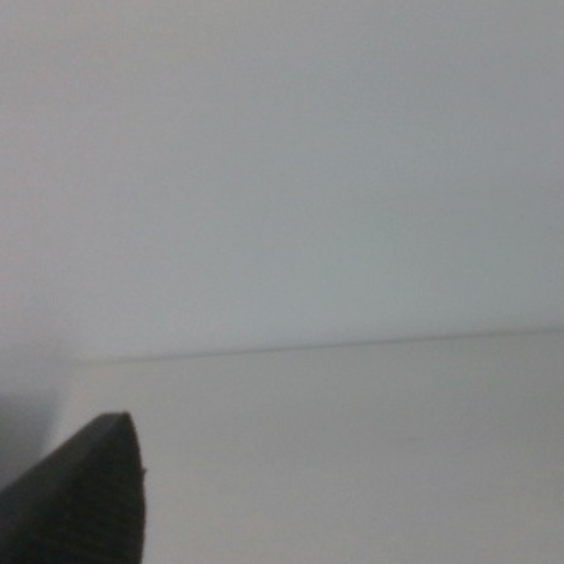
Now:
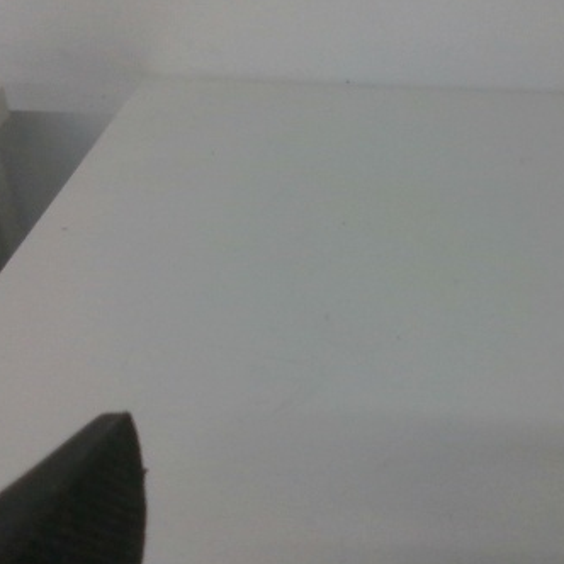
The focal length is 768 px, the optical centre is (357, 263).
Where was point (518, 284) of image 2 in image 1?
out of view
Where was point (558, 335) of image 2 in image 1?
out of view
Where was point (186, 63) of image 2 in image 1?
[107, 350]
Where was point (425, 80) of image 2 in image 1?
[319, 337]
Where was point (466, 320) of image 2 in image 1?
out of view
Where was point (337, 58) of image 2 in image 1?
[241, 331]
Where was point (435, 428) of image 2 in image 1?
out of view
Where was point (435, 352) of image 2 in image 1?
out of view
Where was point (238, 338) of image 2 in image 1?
out of view
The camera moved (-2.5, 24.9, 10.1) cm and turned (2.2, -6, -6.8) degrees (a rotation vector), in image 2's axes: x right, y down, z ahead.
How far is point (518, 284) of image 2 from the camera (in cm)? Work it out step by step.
Same point in image 1: out of view, so can't triangulate
Estimated depth ≈ 40.5 cm
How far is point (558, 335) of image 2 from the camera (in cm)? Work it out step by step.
Same point in image 1: out of view, so can't triangulate
Estimated depth ≈ 37.0 cm
